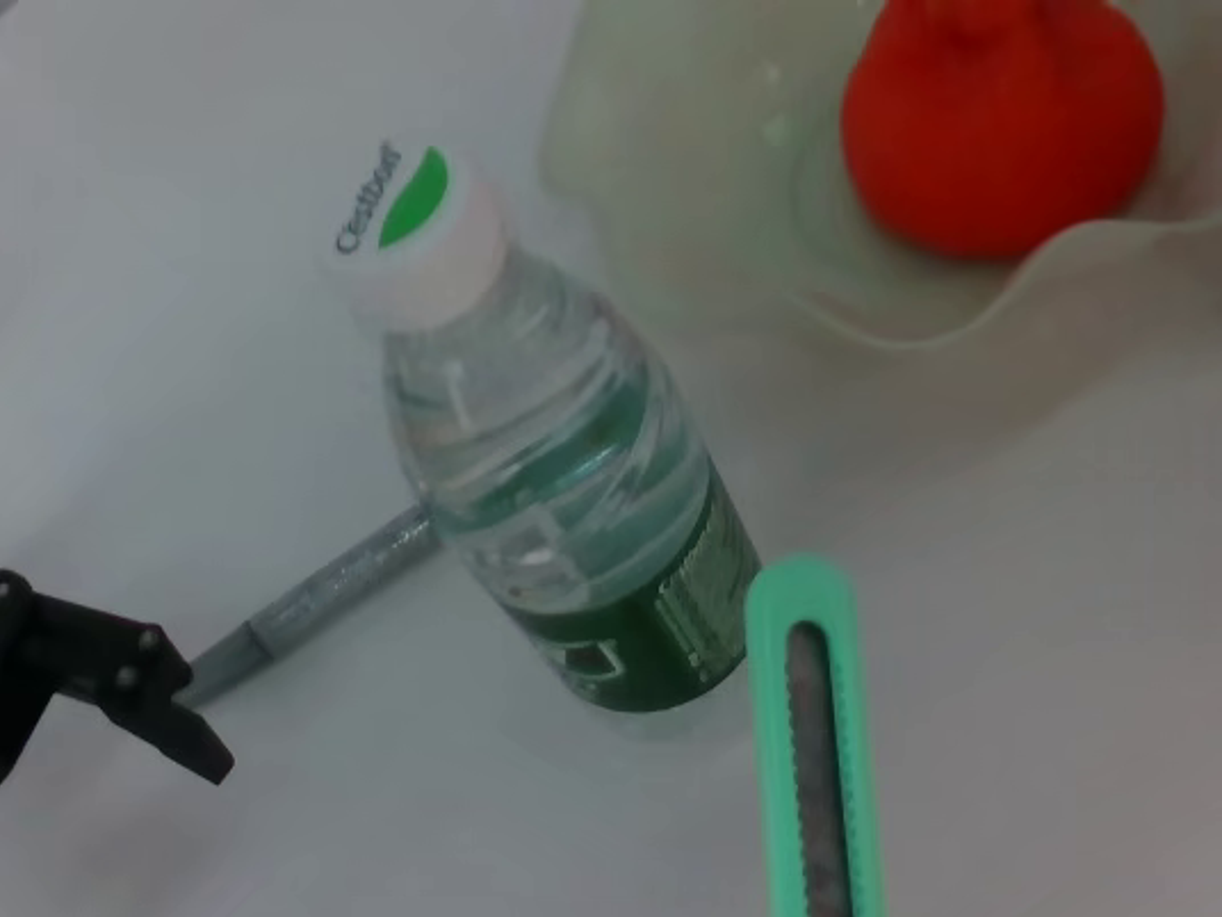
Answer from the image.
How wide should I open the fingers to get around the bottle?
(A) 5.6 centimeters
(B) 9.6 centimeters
A
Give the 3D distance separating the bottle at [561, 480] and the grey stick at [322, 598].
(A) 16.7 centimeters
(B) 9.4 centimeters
A
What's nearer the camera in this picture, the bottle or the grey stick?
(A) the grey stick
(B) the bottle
B
